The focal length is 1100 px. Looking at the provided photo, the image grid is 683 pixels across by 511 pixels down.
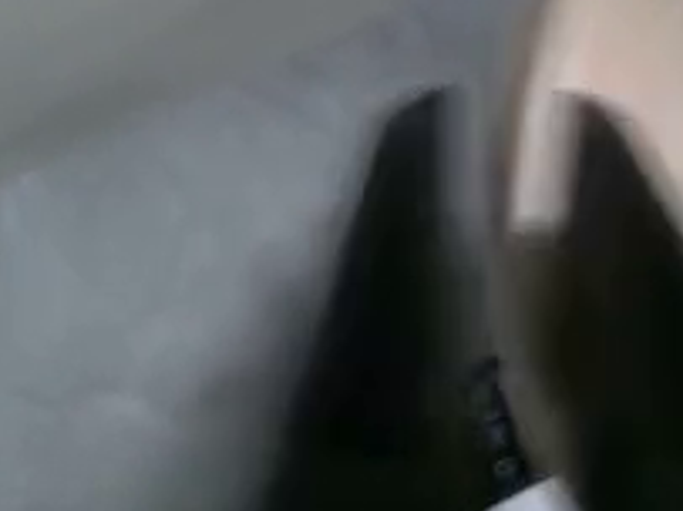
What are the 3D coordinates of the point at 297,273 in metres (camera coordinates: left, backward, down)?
(0.028, -0.703, 0.010)

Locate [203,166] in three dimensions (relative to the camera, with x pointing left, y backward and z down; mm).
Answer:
(88, -706, -59)

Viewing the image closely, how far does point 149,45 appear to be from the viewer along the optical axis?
475 mm

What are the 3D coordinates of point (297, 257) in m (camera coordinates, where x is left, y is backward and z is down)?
(0.028, -0.703, -0.001)

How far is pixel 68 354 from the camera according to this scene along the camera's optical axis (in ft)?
2.304

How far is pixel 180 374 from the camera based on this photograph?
70.0cm

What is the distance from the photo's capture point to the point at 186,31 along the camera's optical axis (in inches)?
18.96

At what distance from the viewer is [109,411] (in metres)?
0.700

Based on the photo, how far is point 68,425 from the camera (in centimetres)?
70.0

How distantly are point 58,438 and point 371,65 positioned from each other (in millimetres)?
307

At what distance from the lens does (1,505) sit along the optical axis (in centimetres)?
69.8

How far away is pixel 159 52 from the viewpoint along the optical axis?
0.492 meters

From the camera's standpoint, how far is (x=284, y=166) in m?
0.704
